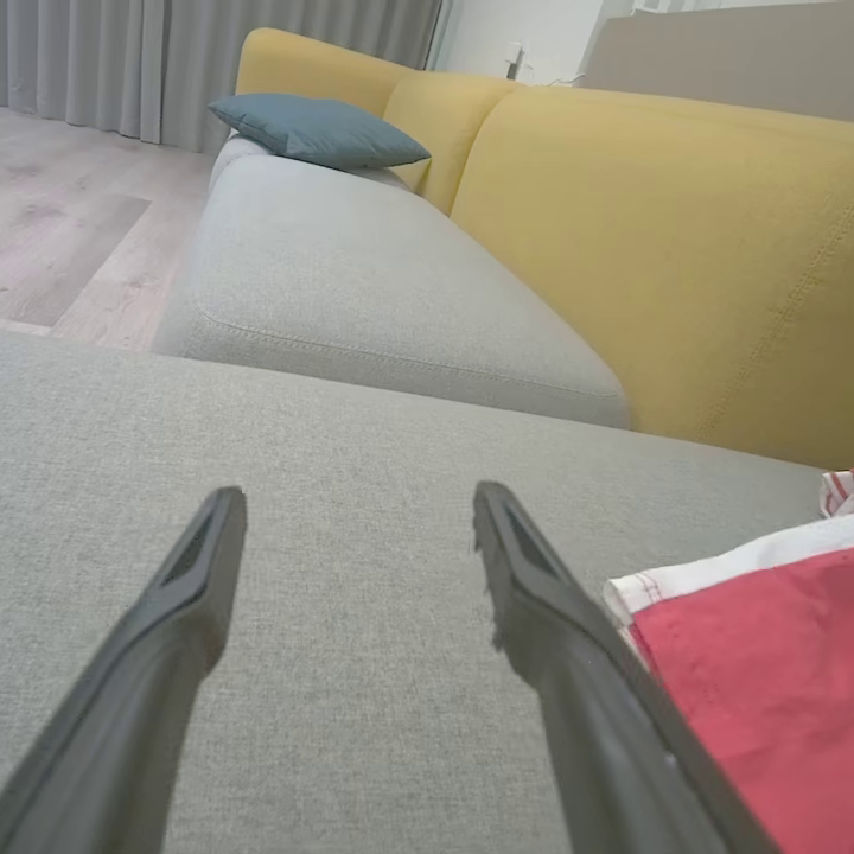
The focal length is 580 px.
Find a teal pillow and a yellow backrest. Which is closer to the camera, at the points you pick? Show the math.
Teal pillow: pixel (322, 132), depth: about 151.4 cm
Yellow backrest: pixel (769, 253), depth: about 60.0 cm
Depths: 60.0 < 151.4
Closer: yellow backrest
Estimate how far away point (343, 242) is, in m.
0.804
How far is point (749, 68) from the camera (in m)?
1.040
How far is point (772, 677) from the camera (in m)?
0.222
